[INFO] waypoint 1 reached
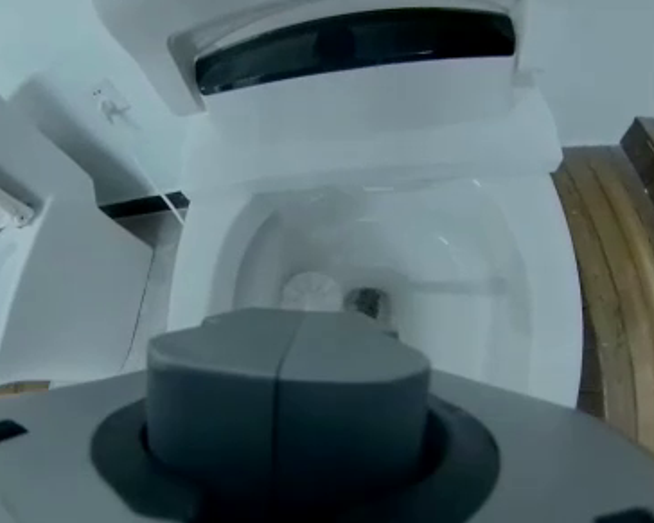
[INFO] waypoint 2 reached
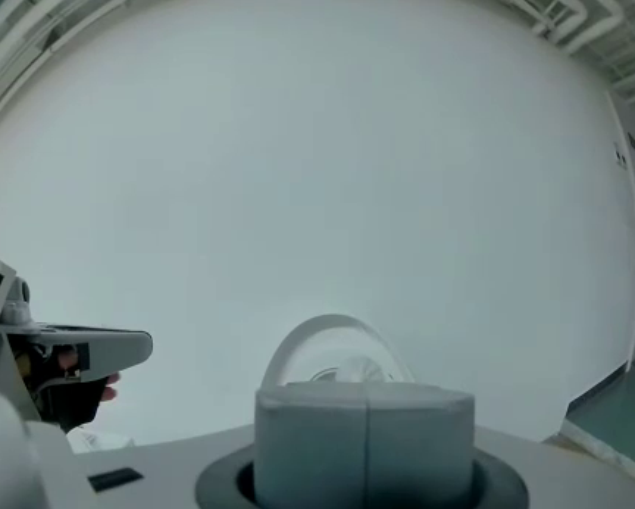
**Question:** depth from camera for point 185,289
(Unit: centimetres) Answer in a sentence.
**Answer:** It's about 56.6 centimeters away.

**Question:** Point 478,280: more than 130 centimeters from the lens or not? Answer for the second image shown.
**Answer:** no

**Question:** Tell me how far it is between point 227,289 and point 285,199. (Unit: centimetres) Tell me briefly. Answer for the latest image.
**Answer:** Roughly 26.7 centimeters.

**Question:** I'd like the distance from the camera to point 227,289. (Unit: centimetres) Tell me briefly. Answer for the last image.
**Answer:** 56.2 centimeters, roughly.

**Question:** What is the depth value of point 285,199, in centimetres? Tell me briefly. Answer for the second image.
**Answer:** Somewhere near 58.0 centimeters.

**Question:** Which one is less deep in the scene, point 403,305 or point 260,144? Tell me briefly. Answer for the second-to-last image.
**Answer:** Looks like point 260,144.

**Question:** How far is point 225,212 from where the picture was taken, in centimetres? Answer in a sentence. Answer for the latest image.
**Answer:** The depth is 58.2 centimeters.

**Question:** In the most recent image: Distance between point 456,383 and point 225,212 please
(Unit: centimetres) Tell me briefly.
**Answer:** Around 82.6 centimeters, point to point.

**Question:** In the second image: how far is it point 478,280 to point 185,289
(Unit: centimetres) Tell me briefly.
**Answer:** Somewhere around 82.2 centimeters.

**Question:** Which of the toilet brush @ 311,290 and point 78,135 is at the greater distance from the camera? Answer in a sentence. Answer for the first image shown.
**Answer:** Point 78,135 is the farther one.

